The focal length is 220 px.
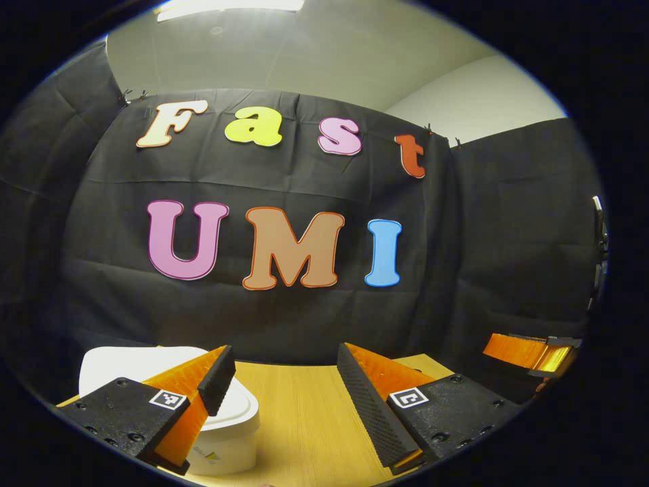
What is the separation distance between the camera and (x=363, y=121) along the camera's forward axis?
0.836 metres

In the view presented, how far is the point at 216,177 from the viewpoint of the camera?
0.613 m

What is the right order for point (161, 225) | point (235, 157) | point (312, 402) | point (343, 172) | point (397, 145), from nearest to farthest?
point (312, 402), point (161, 225), point (235, 157), point (343, 172), point (397, 145)

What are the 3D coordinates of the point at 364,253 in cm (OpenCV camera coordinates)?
(14.6, 4.0, 76.2)

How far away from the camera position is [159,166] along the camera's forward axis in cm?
54.2

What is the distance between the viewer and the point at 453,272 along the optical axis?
85.3cm

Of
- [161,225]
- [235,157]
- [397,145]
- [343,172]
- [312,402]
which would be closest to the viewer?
[312,402]

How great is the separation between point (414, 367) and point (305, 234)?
680 mm

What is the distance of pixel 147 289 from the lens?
1.687 feet

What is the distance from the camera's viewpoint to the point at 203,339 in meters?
0.580

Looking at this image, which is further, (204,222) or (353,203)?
(353,203)

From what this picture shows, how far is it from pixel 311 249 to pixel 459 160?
96.3 centimetres

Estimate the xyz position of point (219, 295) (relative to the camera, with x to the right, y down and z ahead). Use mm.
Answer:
(-326, 190, 597)

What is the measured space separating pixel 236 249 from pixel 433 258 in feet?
2.555

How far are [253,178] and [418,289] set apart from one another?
789mm

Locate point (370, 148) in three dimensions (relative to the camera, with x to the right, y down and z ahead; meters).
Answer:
(0.211, -0.452, 0.815)

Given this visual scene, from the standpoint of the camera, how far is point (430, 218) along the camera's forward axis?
84.7cm

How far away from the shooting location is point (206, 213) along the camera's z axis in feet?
1.924

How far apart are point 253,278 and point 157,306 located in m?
0.365

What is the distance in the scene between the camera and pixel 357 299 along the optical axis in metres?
0.743

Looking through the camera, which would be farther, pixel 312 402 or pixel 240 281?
pixel 240 281

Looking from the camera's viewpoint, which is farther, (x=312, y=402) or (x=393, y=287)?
(x=393, y=287)

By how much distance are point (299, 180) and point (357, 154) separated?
0.947 ft
